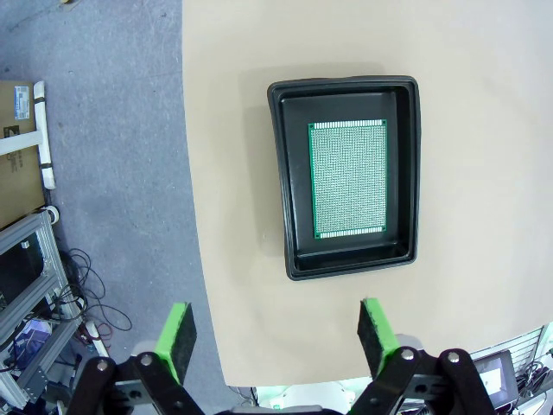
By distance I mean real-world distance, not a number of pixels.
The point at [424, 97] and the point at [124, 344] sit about 70 in from each other.
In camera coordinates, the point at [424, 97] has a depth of 11 in.
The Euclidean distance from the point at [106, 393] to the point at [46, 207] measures 58 in.
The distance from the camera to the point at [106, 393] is 3 in.
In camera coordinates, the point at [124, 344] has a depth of 59 in.
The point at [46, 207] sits 45 in from the camera.
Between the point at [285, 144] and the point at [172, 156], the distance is 39 in.
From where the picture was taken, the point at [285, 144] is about 11 in away.
